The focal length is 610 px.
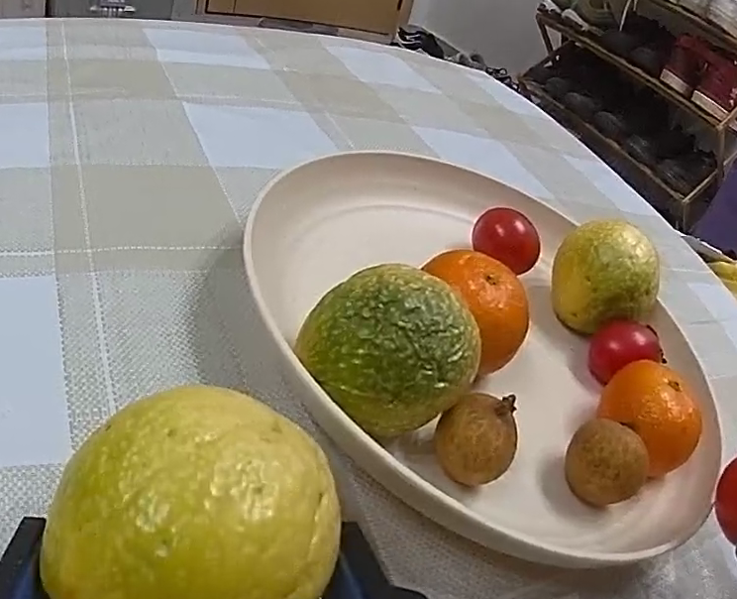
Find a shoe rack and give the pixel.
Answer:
(671,19)

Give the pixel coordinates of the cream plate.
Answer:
(362,217)

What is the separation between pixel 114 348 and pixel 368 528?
0.352 ft

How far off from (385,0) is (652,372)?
10.650 ft

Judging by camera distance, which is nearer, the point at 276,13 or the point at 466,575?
the point at 466,575

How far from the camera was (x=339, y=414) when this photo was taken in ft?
0.557

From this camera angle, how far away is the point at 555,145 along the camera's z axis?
57.8 cm

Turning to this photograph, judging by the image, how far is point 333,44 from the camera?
0.600 meters

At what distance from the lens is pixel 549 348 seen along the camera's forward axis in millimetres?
289

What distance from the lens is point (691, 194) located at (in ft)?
5.510

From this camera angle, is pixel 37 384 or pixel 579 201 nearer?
pixel 37 384

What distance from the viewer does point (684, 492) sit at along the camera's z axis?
0.226 meters

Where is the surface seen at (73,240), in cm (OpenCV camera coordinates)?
(-12.4, -2.8, 23.8)

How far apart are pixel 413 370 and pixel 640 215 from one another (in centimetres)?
43.5

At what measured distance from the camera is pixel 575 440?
215 millimetres

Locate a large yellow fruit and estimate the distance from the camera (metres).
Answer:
(190, 524), 0.099 metres

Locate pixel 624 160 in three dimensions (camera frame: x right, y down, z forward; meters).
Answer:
(0.880, -0.470, 1.885)

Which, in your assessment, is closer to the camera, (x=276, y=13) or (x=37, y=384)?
(x=37, y=384)

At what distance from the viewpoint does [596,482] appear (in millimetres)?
205

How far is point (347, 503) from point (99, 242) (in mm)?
152
